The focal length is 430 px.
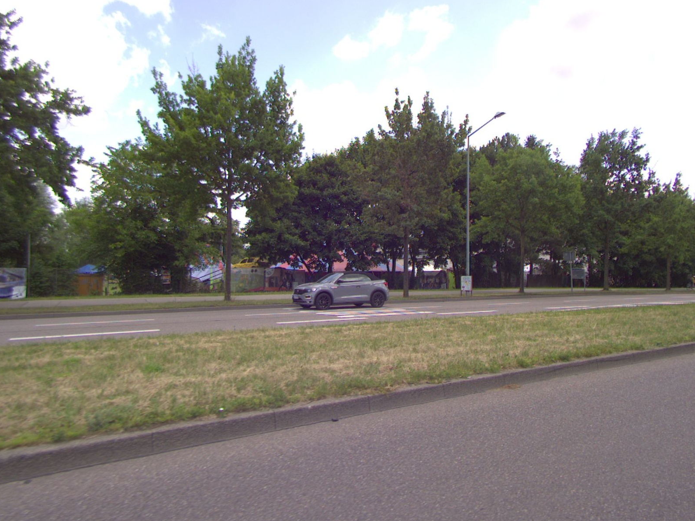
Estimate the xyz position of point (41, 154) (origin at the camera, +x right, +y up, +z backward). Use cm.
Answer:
(-1092, 362, -1526)

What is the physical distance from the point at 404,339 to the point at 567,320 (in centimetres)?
507

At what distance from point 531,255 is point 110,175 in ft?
122

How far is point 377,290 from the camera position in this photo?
18.5 m

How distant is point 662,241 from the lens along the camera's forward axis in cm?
4201

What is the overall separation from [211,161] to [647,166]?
39.5 metres

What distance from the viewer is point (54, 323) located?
11.4 m

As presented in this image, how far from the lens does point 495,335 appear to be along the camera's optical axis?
738 cm

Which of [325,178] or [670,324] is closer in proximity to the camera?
[670,324]

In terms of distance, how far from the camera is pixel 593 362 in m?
6.32

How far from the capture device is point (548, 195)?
26515 mm

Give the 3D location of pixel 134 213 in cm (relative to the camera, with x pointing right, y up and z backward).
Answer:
(-1393, 294, -2798)

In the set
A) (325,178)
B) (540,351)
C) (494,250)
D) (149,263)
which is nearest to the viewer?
(540,351)

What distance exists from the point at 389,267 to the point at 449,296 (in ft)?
71.5

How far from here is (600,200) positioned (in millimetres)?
31208

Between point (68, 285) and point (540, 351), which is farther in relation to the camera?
point (68, 285)

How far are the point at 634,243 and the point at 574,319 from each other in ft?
128

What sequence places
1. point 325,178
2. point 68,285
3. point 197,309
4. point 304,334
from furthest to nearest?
point 325,178 → point 68,285 → point 197,309 → point 304,334

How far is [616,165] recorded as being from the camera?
34.6 metres

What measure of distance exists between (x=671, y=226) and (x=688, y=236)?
191 inches

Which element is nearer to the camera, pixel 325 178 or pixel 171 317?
pixel 171 317

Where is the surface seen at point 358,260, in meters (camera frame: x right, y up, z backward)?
(0.82, 0.04, -32.49)

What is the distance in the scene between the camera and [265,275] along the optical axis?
3399cm
